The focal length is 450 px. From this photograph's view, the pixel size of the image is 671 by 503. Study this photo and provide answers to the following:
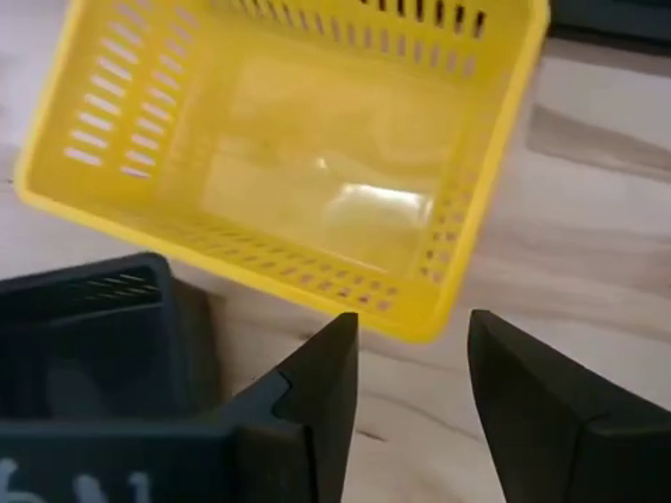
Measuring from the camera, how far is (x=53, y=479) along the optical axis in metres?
0.037

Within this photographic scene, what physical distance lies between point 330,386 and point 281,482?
23mm

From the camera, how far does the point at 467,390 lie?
0.617 ft

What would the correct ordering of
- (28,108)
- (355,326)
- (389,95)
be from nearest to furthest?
(355,326), (389,95), (28,108)

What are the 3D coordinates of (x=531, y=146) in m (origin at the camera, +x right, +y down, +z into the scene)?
(0.083, -0.044, 0.185)

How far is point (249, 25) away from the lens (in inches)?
8.24

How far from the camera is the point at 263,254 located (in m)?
0.174

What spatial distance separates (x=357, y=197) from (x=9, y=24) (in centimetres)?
20.1

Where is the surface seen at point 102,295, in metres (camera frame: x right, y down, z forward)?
(-0.096, 0.018, 0.194)

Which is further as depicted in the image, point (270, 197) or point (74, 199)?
point (270, 197)

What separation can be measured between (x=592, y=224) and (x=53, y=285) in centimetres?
21.0

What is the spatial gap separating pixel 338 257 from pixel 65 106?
11.7cm

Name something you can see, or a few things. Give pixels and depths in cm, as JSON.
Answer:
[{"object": "yellow basket", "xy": [290, 133], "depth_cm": 20.7}]

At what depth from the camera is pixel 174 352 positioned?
166 millimetres

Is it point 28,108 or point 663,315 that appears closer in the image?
point 663,315

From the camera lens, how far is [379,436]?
19.5 cm

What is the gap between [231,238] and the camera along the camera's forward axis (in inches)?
7.35

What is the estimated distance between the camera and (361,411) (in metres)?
0.197
